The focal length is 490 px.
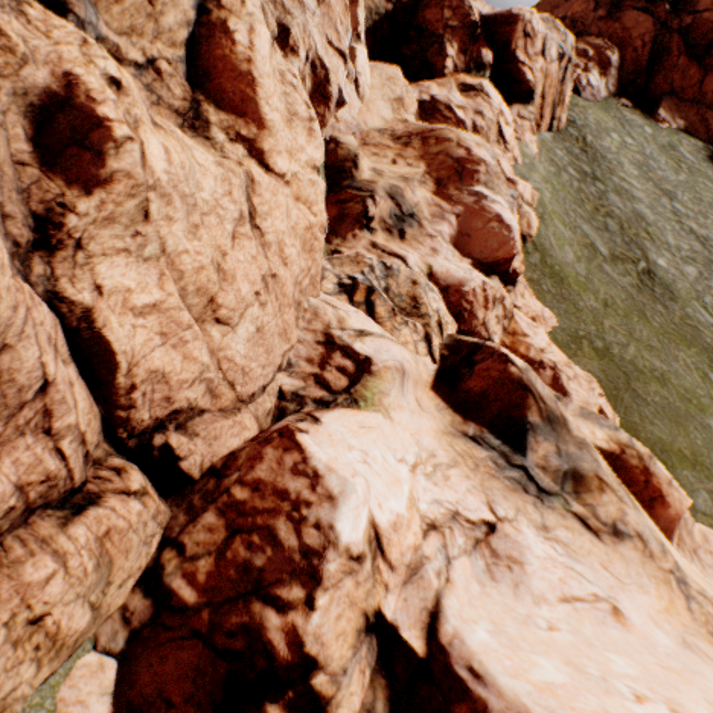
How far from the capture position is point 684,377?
21.8 m

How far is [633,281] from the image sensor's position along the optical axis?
24399 millimetres

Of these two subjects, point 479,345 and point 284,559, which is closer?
point 284,559

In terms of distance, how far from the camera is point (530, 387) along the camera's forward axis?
11288 millimetres

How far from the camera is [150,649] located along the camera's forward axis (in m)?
5.61

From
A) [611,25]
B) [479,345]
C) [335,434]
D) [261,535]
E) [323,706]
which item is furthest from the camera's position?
[611,25]

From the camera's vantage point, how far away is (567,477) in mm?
10354

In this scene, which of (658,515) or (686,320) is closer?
(658,515)

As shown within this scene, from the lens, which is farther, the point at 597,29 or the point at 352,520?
the point at 597,29

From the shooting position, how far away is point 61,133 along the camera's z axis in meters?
5.10

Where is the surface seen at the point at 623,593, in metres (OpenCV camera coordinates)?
(4.17, 3.67, 8.26)

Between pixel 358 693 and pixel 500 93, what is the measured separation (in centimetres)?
2894

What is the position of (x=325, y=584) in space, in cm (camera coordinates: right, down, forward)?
(-37, 251, 569)

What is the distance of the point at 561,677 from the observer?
5.48 meters

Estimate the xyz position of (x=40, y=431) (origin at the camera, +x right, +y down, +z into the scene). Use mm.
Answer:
(-3292, 764, 5007)

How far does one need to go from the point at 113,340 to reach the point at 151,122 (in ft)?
9.58

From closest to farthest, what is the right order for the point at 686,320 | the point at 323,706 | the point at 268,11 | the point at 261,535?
the point at 323,706 → the point at 261,535 → the point at 268,11 → the point at 686,320

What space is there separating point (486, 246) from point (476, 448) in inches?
293

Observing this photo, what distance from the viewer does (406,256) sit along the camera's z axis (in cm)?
1355

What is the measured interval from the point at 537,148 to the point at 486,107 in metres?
6.42

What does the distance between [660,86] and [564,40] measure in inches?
729

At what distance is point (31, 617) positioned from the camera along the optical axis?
4.84 metres

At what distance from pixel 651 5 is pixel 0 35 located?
53.2 m
